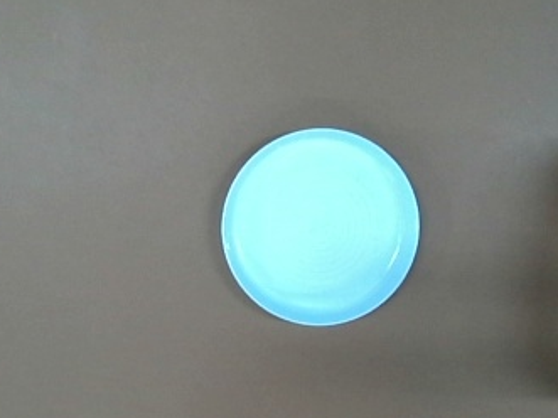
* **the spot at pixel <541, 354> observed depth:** 651 mm
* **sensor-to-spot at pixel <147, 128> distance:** 623 mm
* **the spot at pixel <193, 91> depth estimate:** 624 mm
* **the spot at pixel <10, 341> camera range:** 622 mm
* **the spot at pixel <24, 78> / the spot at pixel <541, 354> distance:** 570 mm
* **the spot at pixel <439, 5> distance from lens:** 634 mm
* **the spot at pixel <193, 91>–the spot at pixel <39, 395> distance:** 333 mm
